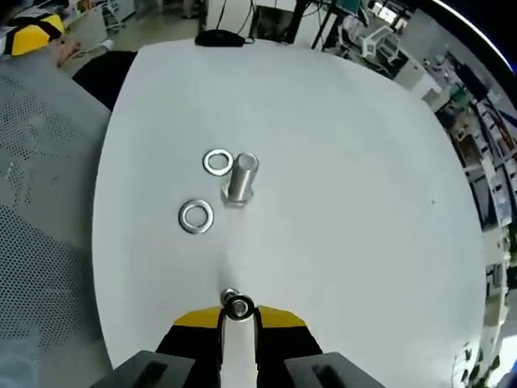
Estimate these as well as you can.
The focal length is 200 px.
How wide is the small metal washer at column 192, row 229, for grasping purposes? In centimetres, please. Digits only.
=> 3.5
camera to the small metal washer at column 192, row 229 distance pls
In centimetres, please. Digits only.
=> 19.5
